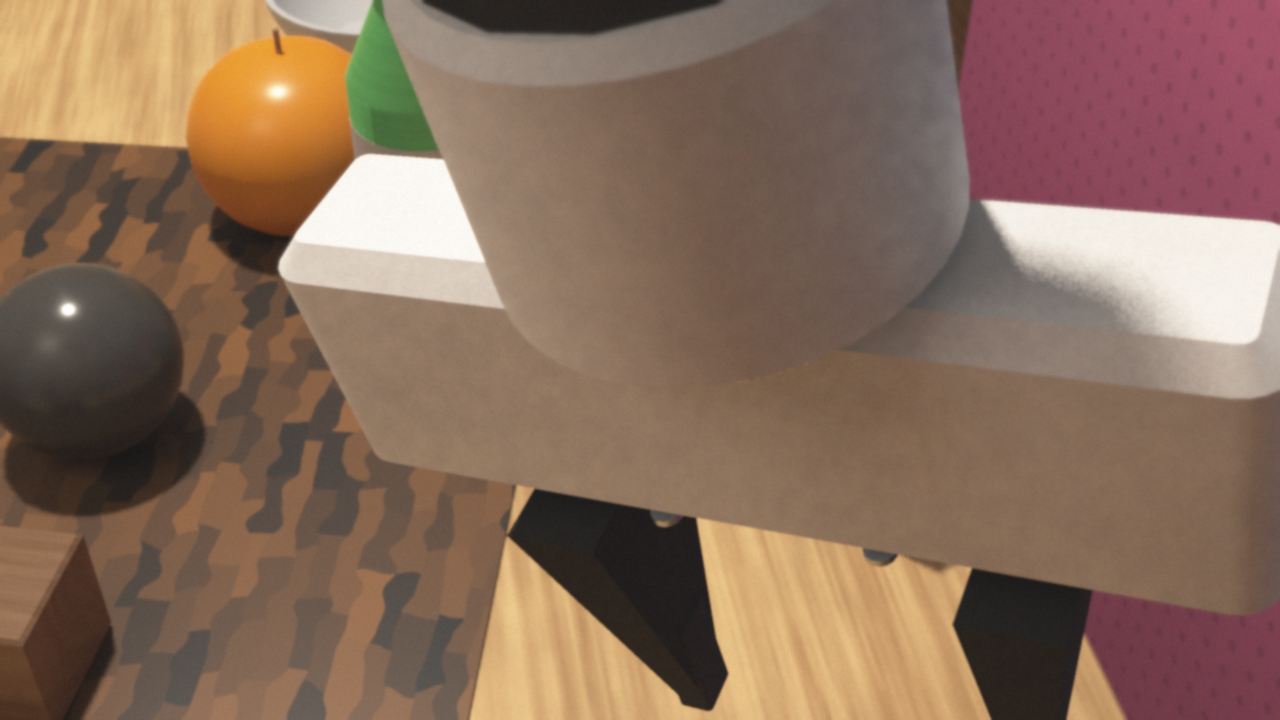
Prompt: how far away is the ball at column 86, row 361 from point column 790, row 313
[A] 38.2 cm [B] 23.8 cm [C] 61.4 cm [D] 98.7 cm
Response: [A] 38.2 cm

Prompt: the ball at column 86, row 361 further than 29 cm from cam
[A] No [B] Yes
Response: [B] Yes

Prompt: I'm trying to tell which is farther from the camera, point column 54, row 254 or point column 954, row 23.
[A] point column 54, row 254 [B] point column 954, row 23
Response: [B] point column 954, row 23

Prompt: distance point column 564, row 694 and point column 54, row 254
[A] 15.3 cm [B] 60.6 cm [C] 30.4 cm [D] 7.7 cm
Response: [C] 30.4 cm

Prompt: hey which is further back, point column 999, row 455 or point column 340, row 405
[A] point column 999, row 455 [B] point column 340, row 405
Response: [B] point column 340, row 405

